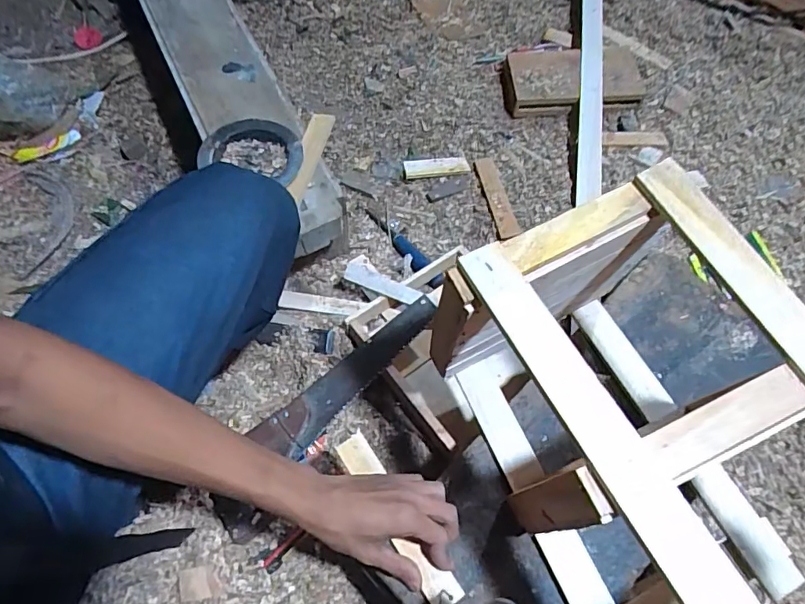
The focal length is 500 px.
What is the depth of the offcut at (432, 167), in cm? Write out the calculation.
Edge pixels: (403, 171), (470, 166)
Real size ≈ 11.1 cm
Size in pixels = √((470 - 403)² + (171 - 166)²) = 67 px
Distance from the camera = focal length · real size / size in pixels = 500 · 11.1 / 67 = 82.8 cm
